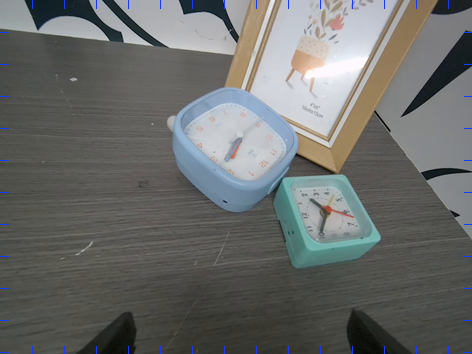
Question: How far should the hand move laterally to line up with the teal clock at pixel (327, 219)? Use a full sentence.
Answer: Compared with the fingertips, the teal clock at pixel (327, 219) sits off to the side by 6.3 centimeters right.

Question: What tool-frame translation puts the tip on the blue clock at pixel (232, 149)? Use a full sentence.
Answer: Getting the fingertips onto the blue clock at pixel (232, 149) requires moving 0.7 centimeters left, 4.1 centimeters up and 11.1 centimeters forward.

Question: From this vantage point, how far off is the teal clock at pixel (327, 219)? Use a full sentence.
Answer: The teal clock at pixel (327, 219) lies at roughly 16.0 centimeters from the camera.

